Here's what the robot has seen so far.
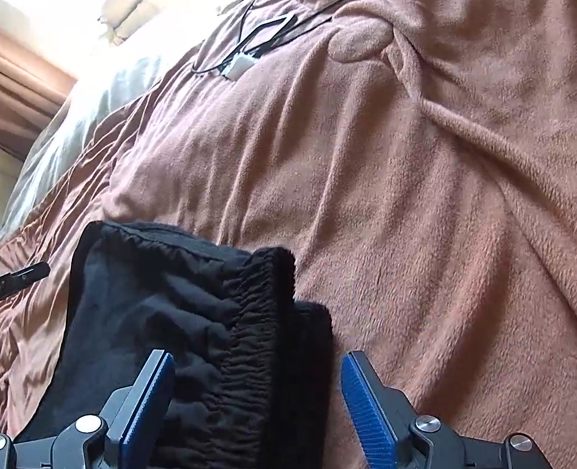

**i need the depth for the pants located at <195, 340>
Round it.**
7 inches

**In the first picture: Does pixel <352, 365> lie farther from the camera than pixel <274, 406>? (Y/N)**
N

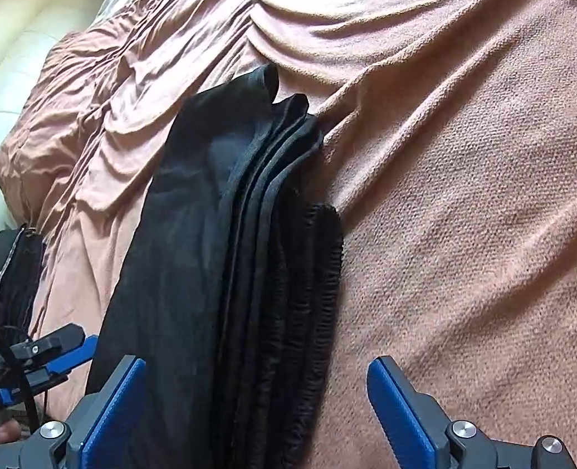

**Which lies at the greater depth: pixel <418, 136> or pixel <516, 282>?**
pixel <418, 136>

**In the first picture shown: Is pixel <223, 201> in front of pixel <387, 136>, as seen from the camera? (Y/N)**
N

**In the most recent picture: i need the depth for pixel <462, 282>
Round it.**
5 inches

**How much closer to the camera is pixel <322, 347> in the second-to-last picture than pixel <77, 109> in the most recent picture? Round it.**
15 inches

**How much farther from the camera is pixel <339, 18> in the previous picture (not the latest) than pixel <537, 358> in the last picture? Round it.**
8 inches

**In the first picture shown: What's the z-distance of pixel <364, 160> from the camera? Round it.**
8 inches

